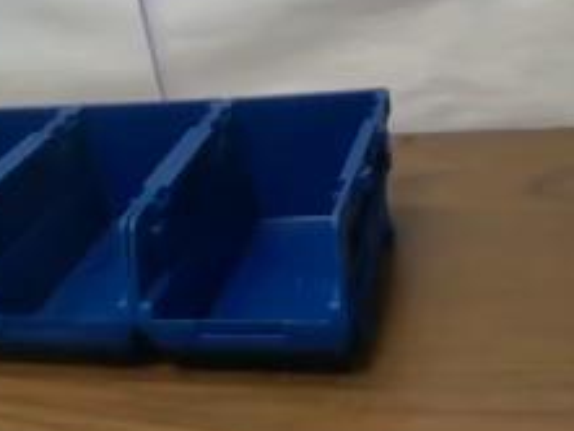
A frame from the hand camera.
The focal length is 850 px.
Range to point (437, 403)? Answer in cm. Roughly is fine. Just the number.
36
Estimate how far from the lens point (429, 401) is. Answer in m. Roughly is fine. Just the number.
0.36
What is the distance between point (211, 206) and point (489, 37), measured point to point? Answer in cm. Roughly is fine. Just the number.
23
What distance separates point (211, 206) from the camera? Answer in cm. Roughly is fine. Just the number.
46
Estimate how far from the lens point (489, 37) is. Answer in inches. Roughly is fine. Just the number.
22
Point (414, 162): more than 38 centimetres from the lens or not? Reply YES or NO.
YES
